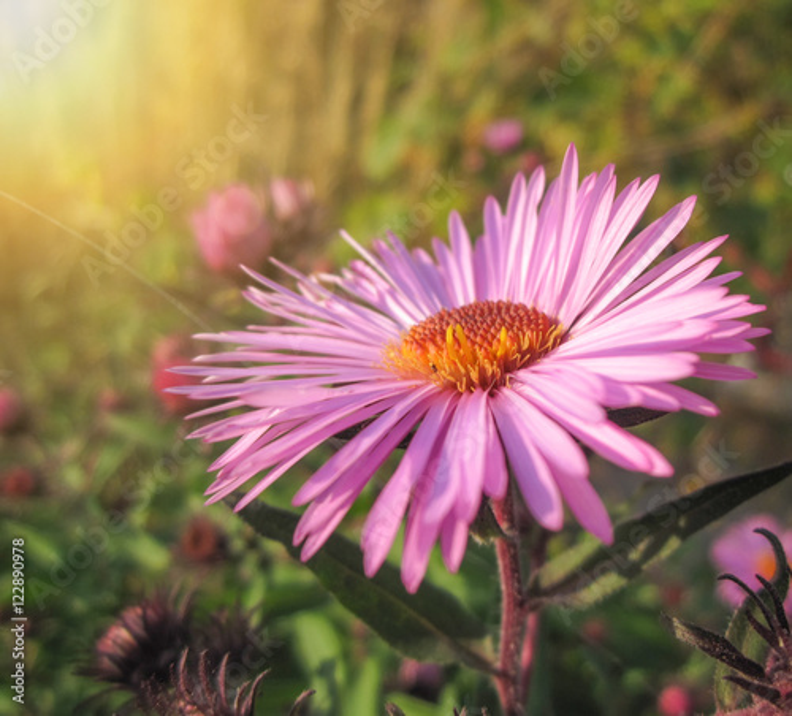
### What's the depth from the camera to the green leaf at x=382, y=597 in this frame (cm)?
8.2 centimetres

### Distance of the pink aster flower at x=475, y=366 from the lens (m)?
0.085 metres

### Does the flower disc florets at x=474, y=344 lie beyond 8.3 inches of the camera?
no

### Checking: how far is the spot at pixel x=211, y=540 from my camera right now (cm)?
11.8 centimetres

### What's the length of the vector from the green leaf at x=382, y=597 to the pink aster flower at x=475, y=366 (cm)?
1.9 centimetres

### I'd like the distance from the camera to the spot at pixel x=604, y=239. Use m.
0.082 metres

